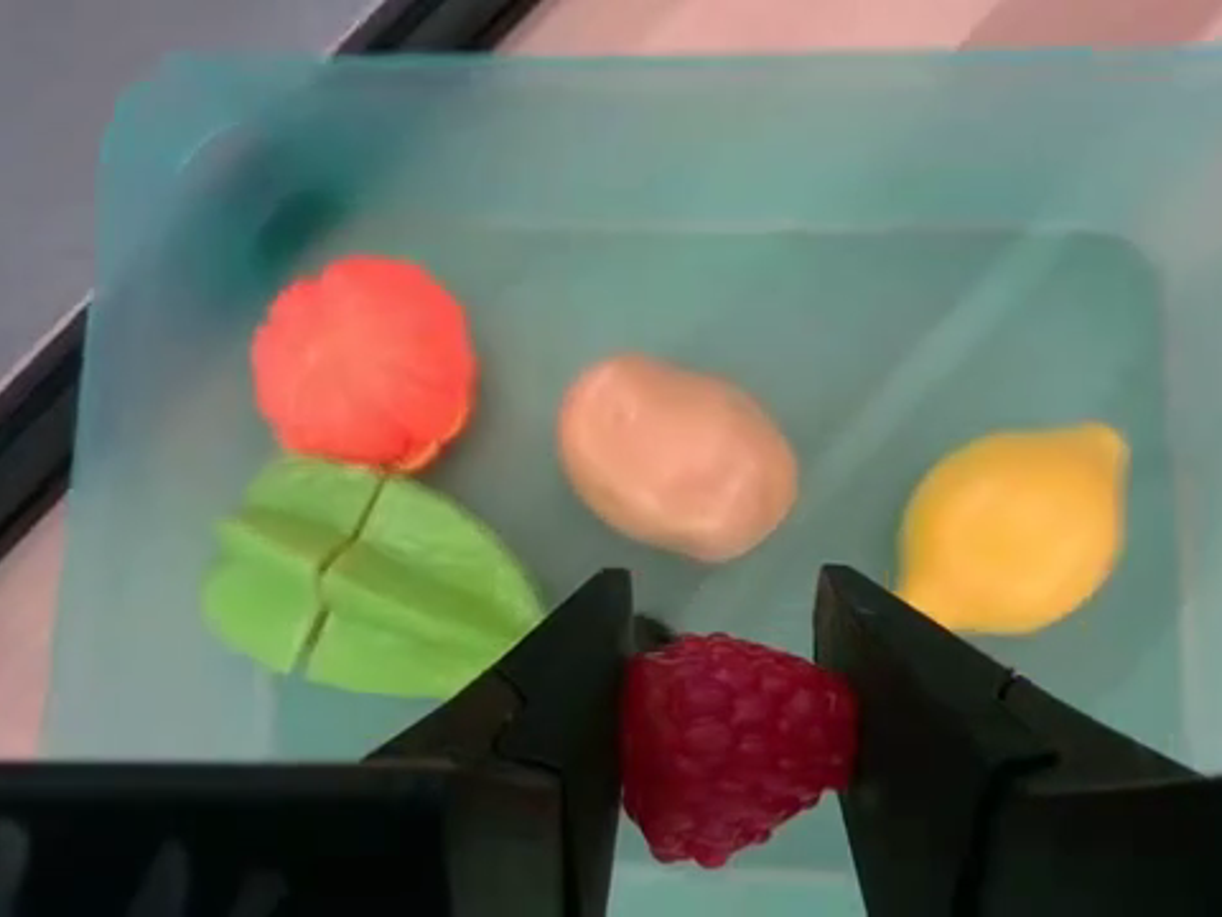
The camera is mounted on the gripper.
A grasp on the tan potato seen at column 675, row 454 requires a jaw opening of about four centimetres.
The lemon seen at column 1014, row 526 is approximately four centimetres in width.
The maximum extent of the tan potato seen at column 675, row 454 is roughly five centimetres.
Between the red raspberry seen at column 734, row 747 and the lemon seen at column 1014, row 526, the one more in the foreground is the red raspberry.
